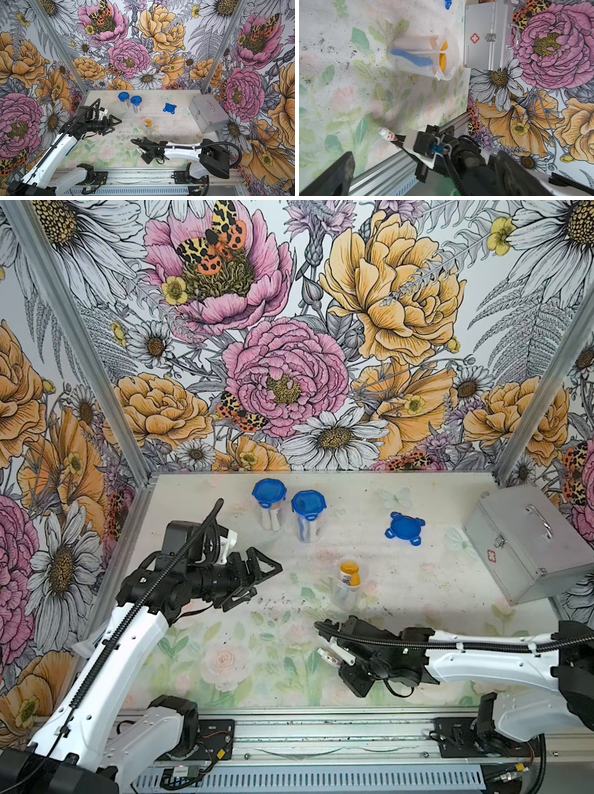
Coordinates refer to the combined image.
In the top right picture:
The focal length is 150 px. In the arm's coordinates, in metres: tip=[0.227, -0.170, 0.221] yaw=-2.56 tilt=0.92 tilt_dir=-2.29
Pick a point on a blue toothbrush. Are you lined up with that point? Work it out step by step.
Blue toothbrush: pixel (412, 59)
Going straight down, the gripper lands at: (313, 88)
Gap right in the image: about 0.146 m
Gap up in the image: about 0.031 m
Image right, in the arm's axes = (cos(yaw), sin(yaw)) = (cos(-2.56), sin(-2.56)) = (-0.836, -0.549)
Image up, in the arm's axes = (-sin(yaw), cos(yaw)) = (0.549, -0.836)
Move = gap right * image right + gap up * image up = 0.146 * (-0.836, -0.549) + 0.031 * (0.549, -0.836) = (-0.105, -0.106) m
Goal = tip + move = (0.227, -0.170) + (-0.105, -0.106) = (0.122, -0.276) m
Distance to move = sqrt((-0.105)^2 + (-0.106)^2) = 0.149 m
Lined up (within 0.02 m)? 0.149 >= 0.02, so no
